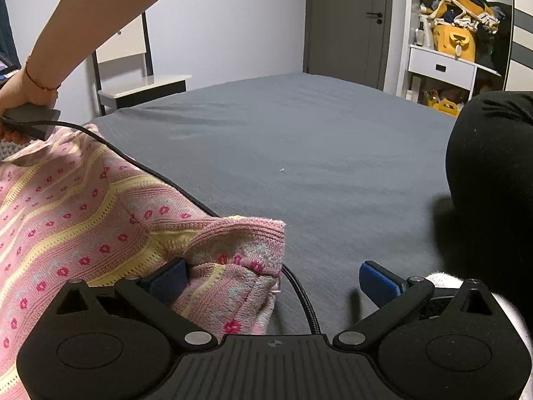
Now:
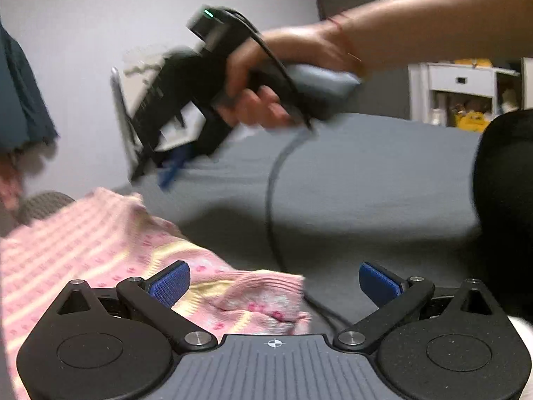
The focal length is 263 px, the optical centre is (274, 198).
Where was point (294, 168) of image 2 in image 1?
[266, 116]
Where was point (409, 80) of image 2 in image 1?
[387, 58]
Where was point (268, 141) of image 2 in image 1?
[243, 89]
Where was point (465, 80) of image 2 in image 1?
[445, 69]
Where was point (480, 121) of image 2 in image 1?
[453, 110]
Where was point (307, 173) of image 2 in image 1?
[281, 122]
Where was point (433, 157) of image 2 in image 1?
[410, 129]
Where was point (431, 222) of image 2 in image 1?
[411, 187]
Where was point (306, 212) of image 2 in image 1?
[280, 158]
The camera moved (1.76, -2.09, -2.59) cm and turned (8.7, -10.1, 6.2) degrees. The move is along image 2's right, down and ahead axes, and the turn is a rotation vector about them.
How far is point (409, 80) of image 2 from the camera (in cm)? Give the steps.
In image 1: (387, 58)
Lens distortion: too large to triangulate
Depth by eye: about 166.5 cm
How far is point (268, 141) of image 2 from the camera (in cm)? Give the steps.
In image 1: (243, 89)
Lens distortion: too large to triangulate
Depth by eye: about 68.2 cm
